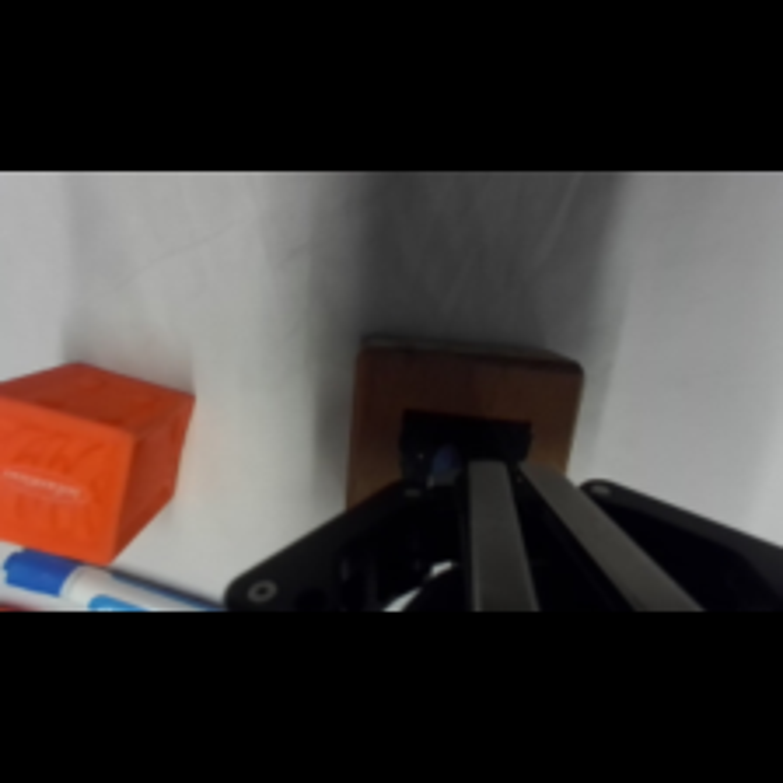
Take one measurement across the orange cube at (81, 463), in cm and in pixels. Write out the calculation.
Actual size ≈ 7.3 cm
Edges: (61, 552), (103, 372)
Size in pixels = sqrt((103 - 61)^2 + (552 - 372)^2) = 185 px
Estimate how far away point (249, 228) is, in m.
0.18
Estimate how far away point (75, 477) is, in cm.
15.1
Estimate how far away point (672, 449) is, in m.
0.21
